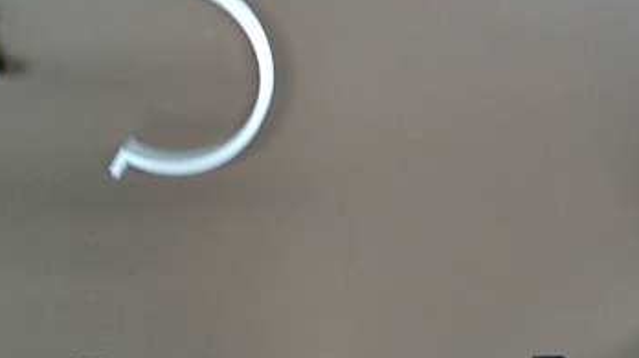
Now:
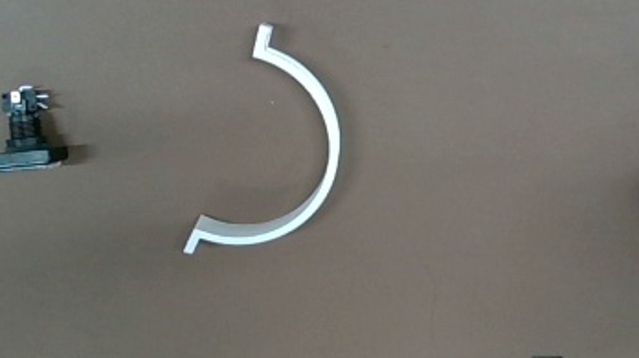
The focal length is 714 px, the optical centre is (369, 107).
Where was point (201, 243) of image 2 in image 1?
[127, 167]
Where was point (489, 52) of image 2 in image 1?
[427, 9]
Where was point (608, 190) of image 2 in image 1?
[530, 157]
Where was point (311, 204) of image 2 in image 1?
[239, 139]
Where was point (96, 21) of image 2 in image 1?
out of view
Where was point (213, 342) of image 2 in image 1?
[132, 265]
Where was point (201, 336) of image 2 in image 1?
[120, 258]
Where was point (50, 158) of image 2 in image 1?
out of view
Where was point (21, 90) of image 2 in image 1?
out of view
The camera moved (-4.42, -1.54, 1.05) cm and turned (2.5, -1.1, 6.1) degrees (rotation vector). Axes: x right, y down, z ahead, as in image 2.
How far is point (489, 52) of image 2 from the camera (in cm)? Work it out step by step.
In image 1: (427, 9)
Lens distortion: small
Without the rotation = (427, 9) rotated by (-2.5, 1.1, -6.1) degrees = (431, 34)
Parallax in x = 431 - 489 = -58 px
Pixels from centre = 431 - 369 = 62 px
Depth = (focal length × move right - pixels from centre × move ahead) / parallax = (714 × (-4.42) - 62 × 1.05) / (-58) = (-3155.88 - 65.1) / (-58) = -3220.98 / (-58) = 55.5 cm
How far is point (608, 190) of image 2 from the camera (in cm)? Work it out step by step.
In image 1: (530, 157)
Lens distortion: small
Without the rotation = (530, 157) rotated by (-2.5, 1.1, -6.1) degrees = (551, 170)
Parallax in x = 551 - 608 = -57 px
Pixels from centre = 551 - 369 = 182 px
Depth = (focal length × move right - pixels from centre × move ahead) / parallax = (714 × (-4.42) - 182 × 1.05) / (-57) = (-3155.88 - 191.1) / (-57) = -3346.98 / (-57) = 58.7 cm
